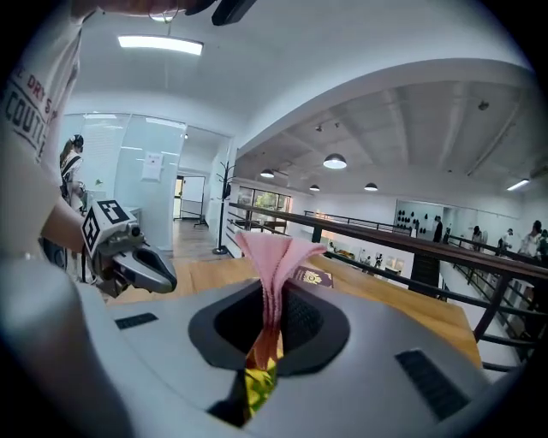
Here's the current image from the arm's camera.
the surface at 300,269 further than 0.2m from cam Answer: Yep
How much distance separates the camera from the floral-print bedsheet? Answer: I can't spot any floral-print bedsheet.
